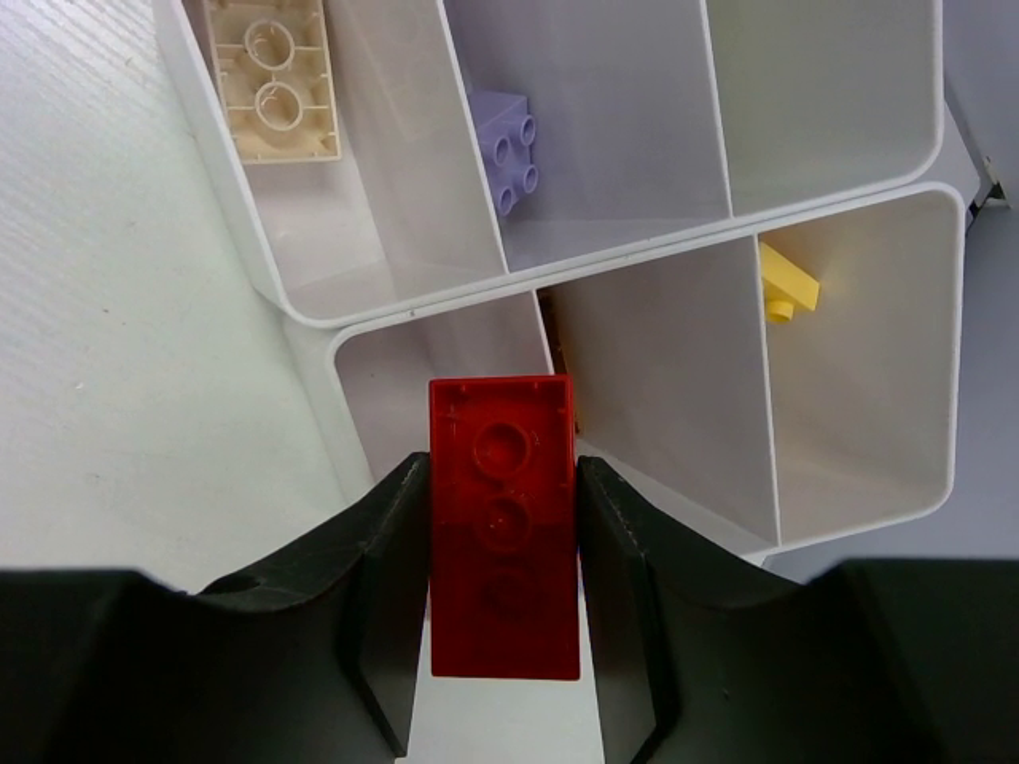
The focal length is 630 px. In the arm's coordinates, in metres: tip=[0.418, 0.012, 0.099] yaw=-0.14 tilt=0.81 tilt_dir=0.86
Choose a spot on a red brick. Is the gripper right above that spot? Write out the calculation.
Red brick: at (505, 543)
Going straight down, the gripper lands at: (504, 467)
Offset right in the picture: about -0.010 m
Offset up in the picture: about -0.009 m
Picture right, in the arm's axes = (cos(yaw), sin(yaw)) = (cos(-0.14), sin(-0.14)) = (0.990, -0.140)
Picture up, in the arm's axes = (-sin(yaw), cos(yaw)) = (0.140, 0.990)
Move = offset right * picture right + offset up * picture up = -0.010 * (0.990, -0.140) + (-0.009) * (0.140, 0.990) = (-0.011, -0.008) m
New position = tip + move = (0.418, 0.012) + (-0.011, -0.008) = (0.407, 0.004) m
Length of the move = sqrt((-0.011)^2 + (-0.008)^2) = 0.014 m
Lined up (within 0.02 m)? 0.014 < 0.02, so yes
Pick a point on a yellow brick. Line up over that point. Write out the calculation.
Yellow brick: at (788, 282)
Going straight down, the gripper lands at: (504, 467)
Offset right in the picture: about 0.093 m
Offset up in the picture: about 0.040 m
Picture right, in the arm's axes = (cos(yaw), sin(yaw)) = (cos(-0.14), sin(-0.14)) = (0.990, -0.140)
Picture up, in the arm's axes = (-sin(yaw), cos(yaw)) = (0.140, 0.990)
Move = offset right * picture right + offset up * picture up = 0.093 * (0.990, -0.140) + 0.040 * (0.140, 0.990) = (0.098, 0.027) m
New position = tip + move = (0.418, 0.012) + (0.098, 0.027) = (0.516, 0.039) m
Length of the move = sqrt(0.098^2 + 0.027^2) = 0.102 m
Lined up to begin with (within 0.02 m)? 0.102 >= 0.02, so no
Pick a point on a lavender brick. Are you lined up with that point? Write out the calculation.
Lavender brick: at (507, 147)
Going straight down, the gripper lands at: (504, 467)
Offset right in the picture: about 0.027 m
Offset up in the picture: about 0.081 m
Picture right, in the arm's axes = (cos(yaw), sin(yaw)) = (cos(-0.14), sin(-0.14)) = (0.990, -0.140)
Picture up, in the arm's axes = (-sin(yaw), cos(yaw)) = (0.140, 0.990)
Move = offset right * picture right + offset up * picture up = 0.027 * (0.990, -0.140) + 0.081 * (0.140, 0.990) = (0.038, 0.076) m
New position = tip + move = (0.418, 0.012) + (0.038, 0.076) = (0.456, 0.088) m
Length of the move = sqrt(0.038^2 + 0.076^2) = 0.085 m
Lined up (within 0.02 m)? 0.085 >= 0.02, so no
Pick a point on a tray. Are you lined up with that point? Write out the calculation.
Tray: at (951, 366)
Going straight down, the gripper lands at: (504, 467)
Offset right in the picture: about 0.113 m
Offset up in the picture: about 0.019 m
Picture right, in the arm's axes = (cos(yaw), sin(yaw)) = (cos(-0.14), sin(-0.14)) = (0.990, -0.140)
Picture up, in the arm's axes = (-sin(yaw), cos(yaw)) = (0.140, 0.990)
Move = offset right * picture right + offset up * picture up = 0.113 * (0.990, -0.140) + 0.019 * (0.140, 0.990) = (0.115, 0.003) m
New position = tip + move = (0.418, 0.012) + (0.115, 0.003) = (0.533, 0.015) m
Length of the move = sqrt(0.115^2 + 0.003^2) = 0.115 m
Lined up (within 0.02 m)? 0.115 >= 0.02, so no
